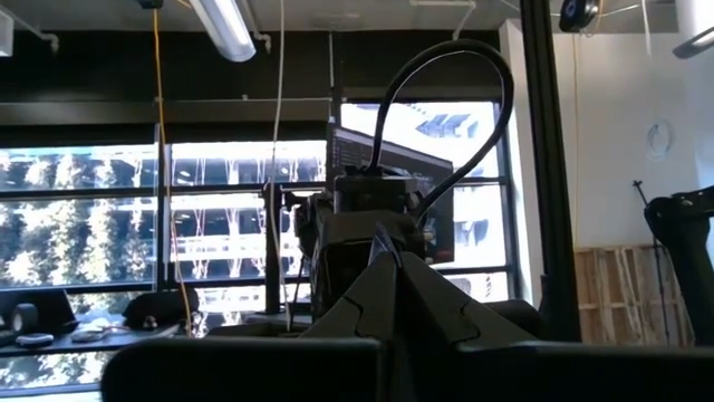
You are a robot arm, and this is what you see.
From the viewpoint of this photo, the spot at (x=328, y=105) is 130.5 in away.
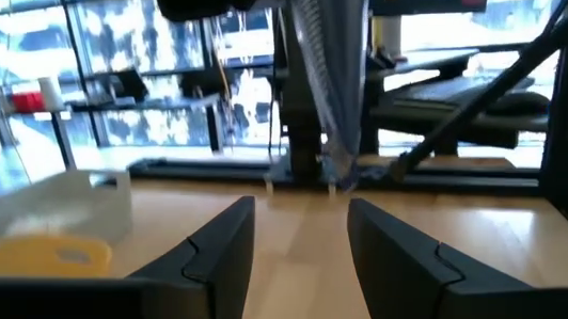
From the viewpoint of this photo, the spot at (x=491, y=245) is 16.0 in away.
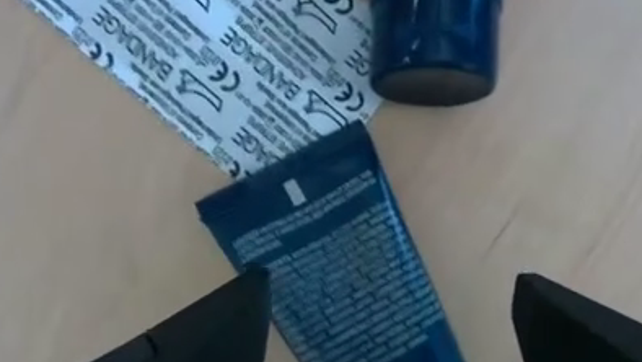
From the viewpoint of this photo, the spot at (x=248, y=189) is 5.0 in away.
